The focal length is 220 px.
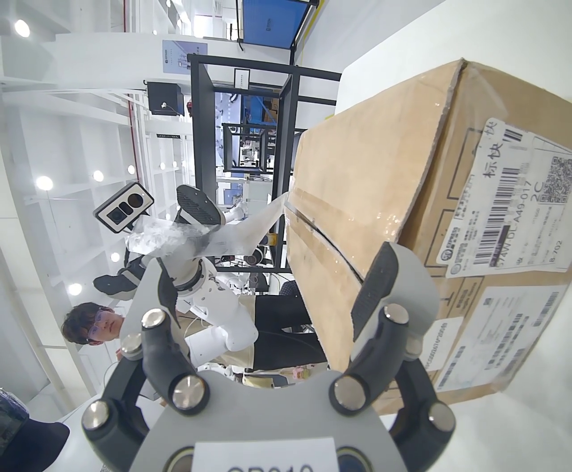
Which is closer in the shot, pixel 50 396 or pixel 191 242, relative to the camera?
pixel 191 242

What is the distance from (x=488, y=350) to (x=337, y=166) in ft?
0.621

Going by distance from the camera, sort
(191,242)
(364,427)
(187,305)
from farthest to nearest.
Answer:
(187,305)
(191,242)
(364,427)

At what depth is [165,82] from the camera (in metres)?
3.457

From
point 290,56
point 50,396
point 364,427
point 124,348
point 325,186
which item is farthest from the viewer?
point 290,56

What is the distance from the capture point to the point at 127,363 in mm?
74

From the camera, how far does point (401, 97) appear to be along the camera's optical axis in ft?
0.391

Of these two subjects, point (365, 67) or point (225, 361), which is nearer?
point (365, 67)

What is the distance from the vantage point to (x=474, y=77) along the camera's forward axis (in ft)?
0.285

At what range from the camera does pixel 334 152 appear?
0.192 metres

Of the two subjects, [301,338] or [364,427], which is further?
[301,338]

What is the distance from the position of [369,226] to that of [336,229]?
0.143 feet

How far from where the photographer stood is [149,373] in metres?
0.065

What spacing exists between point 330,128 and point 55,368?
3.953 metres

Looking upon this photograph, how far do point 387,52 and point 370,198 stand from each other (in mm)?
433

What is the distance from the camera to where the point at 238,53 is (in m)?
3.448

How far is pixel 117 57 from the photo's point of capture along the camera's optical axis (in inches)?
121.64

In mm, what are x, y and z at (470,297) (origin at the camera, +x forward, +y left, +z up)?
(134, -123, -39)

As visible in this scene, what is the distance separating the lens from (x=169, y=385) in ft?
0.202

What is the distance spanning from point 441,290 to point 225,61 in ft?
2.957

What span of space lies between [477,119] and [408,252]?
0.075 metres

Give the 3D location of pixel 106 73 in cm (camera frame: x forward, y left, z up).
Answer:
(314.3, 274.8, 262.0)

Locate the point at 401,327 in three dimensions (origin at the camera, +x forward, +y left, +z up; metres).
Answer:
(0.068, -0.039, -0.029)
